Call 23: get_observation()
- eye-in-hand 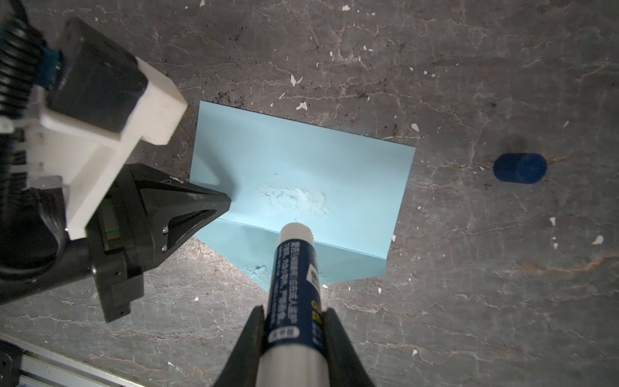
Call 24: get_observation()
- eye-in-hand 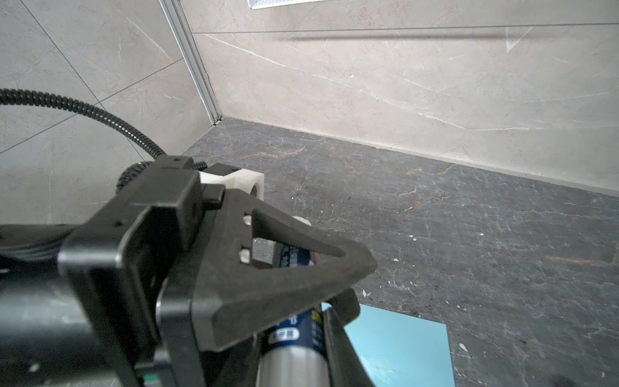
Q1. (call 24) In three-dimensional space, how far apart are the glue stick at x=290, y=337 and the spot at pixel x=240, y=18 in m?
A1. 0.658 m

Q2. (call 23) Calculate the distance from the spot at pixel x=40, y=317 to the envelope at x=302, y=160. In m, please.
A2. 0.375 m

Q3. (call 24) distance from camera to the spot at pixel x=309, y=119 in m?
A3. 0.621 m

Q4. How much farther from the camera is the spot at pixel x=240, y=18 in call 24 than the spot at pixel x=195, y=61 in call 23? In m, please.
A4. 0.316 m

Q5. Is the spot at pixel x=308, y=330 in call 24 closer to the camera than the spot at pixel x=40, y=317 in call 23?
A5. yes

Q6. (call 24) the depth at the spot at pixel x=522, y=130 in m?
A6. 0.403 m

